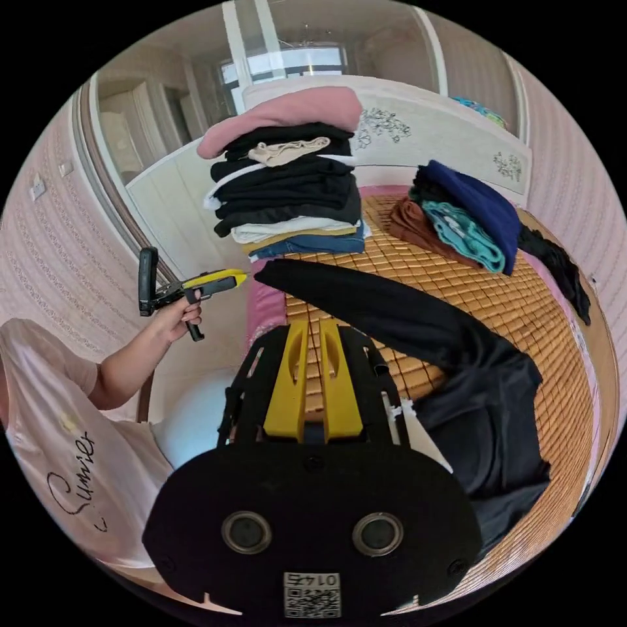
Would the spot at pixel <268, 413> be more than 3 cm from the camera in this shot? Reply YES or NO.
YES
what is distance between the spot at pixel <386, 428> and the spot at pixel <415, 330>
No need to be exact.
28 cm
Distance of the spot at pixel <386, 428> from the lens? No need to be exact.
About 6 cm.
